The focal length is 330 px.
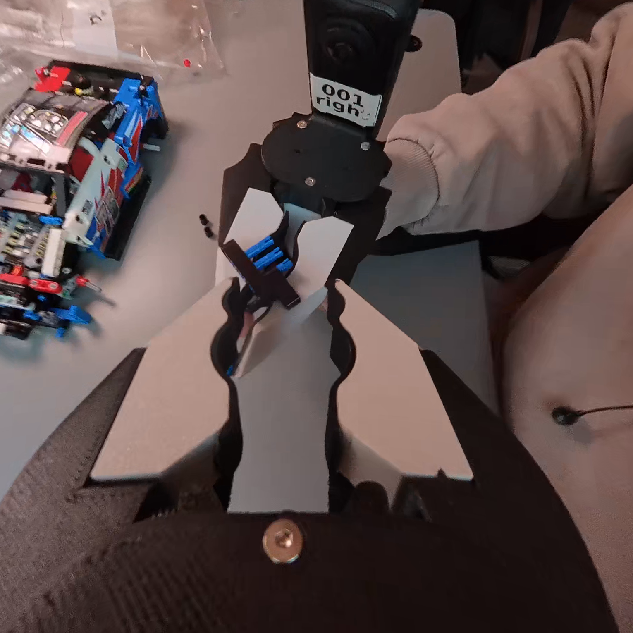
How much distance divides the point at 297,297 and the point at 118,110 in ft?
0.906

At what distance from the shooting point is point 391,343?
0.099 meters

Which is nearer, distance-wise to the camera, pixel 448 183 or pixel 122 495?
pixel 122 495

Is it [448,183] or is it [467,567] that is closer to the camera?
[467,567]

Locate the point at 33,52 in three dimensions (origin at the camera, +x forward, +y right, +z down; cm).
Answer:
(32.9, -30.8, -28.6)

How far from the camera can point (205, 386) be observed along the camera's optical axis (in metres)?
0.079

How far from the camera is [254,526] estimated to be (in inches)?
2.02

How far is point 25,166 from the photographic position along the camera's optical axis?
239 millimetres

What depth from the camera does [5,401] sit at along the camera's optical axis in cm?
24.2

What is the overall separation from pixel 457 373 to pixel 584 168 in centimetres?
20.8

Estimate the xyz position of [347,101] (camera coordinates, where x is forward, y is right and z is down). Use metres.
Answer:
(0.180, 0.015, -0.115)

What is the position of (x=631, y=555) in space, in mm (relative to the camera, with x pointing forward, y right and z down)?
(190, 160, 123)

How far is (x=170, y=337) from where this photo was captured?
0.094m

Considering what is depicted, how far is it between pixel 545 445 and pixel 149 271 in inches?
13.38

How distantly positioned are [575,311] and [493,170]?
125 mm

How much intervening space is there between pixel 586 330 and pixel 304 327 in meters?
0.196

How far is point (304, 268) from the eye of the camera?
0.173 metres

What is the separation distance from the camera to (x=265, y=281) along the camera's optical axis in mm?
159

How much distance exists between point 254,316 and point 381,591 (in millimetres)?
130

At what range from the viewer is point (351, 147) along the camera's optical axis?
0.197m
